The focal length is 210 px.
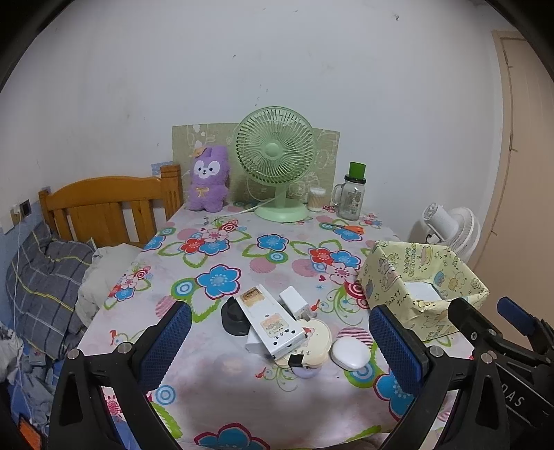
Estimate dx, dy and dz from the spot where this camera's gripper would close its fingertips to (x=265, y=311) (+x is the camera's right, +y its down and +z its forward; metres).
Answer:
(-0.017, 0.052, 0.124)

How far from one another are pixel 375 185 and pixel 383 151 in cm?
14.0

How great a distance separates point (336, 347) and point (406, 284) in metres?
0.228

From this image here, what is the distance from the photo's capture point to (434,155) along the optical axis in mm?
700

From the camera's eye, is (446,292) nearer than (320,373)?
No

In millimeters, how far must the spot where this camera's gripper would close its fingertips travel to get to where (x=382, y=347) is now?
69

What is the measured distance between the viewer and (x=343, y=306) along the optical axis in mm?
339

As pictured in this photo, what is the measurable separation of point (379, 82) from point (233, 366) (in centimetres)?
92.4

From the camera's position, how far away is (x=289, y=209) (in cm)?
66.0

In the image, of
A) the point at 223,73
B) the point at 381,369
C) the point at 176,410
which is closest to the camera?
the point at 176,410

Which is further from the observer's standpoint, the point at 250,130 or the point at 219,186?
the point at 219,186

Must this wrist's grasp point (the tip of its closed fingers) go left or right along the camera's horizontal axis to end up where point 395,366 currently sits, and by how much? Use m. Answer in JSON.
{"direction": "right", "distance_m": 0.051}

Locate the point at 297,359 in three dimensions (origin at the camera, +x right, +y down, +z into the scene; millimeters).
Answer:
(22, 141, 227)

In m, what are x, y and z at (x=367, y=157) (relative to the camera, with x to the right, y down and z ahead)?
(0.332, -0.319, 0.714)

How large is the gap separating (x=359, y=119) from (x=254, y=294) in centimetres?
70.4

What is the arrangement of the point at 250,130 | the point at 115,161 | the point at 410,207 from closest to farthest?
1. the point at 250,130
2. the point at 115,161
3. the point at 410,207

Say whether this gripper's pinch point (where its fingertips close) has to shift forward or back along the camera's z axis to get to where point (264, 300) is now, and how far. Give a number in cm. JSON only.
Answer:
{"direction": "forward", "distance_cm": 14.1}

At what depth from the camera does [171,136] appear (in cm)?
62.6

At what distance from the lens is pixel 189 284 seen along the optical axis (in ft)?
1.183

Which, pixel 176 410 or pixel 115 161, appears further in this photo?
pixel 115 161

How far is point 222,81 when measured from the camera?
1.805ft

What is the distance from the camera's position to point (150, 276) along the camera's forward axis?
0.363 meters

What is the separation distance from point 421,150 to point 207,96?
2.820 ft

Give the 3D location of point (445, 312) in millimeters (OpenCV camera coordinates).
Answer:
(223, 95, 211)

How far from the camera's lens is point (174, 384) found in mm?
194

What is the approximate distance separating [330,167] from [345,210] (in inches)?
7.16

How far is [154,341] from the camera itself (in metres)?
0.068
